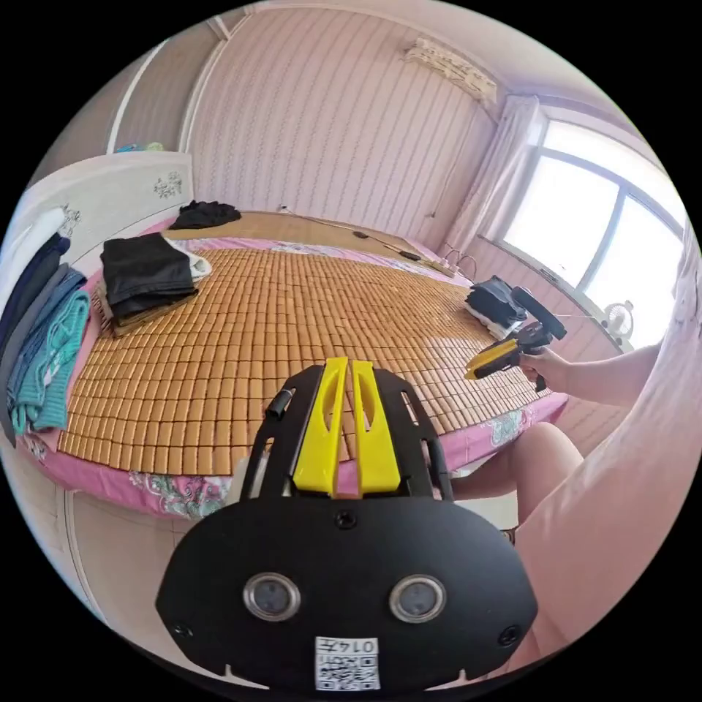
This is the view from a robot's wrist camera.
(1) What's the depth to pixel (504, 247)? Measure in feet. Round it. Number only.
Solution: 5
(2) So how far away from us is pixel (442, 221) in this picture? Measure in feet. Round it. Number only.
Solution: 6
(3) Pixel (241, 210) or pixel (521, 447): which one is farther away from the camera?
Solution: pixel (241, 210)
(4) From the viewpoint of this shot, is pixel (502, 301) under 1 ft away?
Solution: no
